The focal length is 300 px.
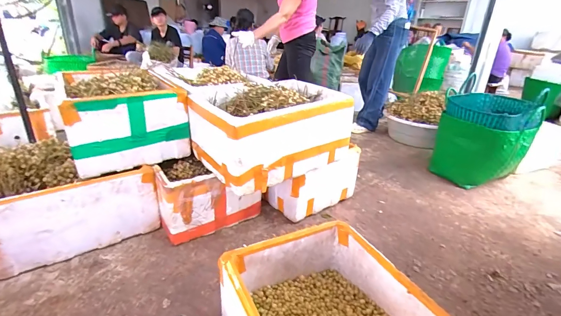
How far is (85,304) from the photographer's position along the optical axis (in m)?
0.967

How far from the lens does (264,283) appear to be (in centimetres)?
95.1

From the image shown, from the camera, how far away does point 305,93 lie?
142.8cm

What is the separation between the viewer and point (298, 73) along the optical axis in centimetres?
194.8

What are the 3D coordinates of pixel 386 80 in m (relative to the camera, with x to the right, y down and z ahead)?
(0.814, -0.593, 2.328)

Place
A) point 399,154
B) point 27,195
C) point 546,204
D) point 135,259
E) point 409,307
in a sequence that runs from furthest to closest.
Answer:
point 399,154
point 546,204
point 135,259
point 27,195
point 409,307

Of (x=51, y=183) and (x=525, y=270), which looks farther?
(x=525, y=270)

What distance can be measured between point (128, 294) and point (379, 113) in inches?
83.57

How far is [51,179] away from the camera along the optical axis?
108.4cm

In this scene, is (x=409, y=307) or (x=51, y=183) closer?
(x=409, y=307)

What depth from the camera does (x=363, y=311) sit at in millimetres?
875

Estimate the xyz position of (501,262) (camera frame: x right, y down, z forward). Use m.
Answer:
(0.939, 0.443, 1.289)

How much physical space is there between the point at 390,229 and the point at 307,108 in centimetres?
73.5

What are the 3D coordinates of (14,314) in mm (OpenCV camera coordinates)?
(-782, 461, 894)

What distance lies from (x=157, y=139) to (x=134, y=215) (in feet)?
1.062

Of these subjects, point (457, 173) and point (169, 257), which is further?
point (457, 173)

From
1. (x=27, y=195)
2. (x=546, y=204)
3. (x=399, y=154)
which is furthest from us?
(x=399, y=154)

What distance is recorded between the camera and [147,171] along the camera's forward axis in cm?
120.0

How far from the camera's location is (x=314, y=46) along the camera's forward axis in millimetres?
1894

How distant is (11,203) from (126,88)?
0.553m

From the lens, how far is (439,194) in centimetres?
172.3

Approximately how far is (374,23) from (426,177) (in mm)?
1093

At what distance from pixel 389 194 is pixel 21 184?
1.647 m
